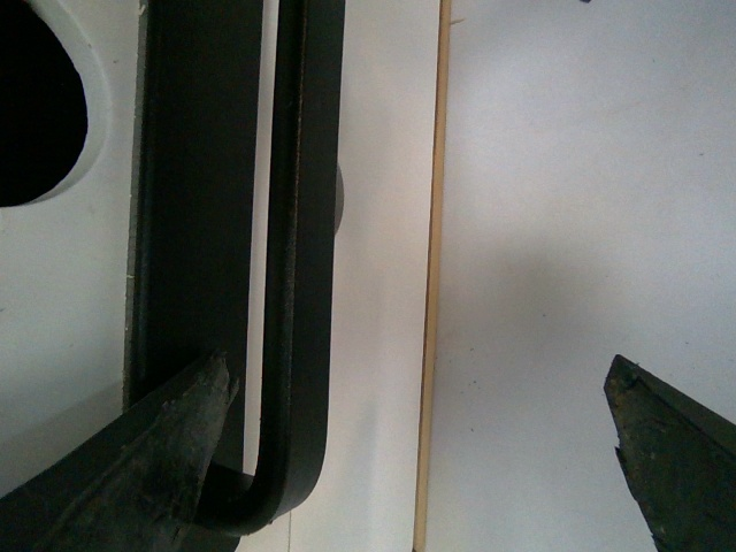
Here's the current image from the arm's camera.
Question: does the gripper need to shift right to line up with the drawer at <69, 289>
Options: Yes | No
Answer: No

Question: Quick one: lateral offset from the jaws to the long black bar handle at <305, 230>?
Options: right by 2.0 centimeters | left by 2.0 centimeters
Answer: left by 2.0 centimeters

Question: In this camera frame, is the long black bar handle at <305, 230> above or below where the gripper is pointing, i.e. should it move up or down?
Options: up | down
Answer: up

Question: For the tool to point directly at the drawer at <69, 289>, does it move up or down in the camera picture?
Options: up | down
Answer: up

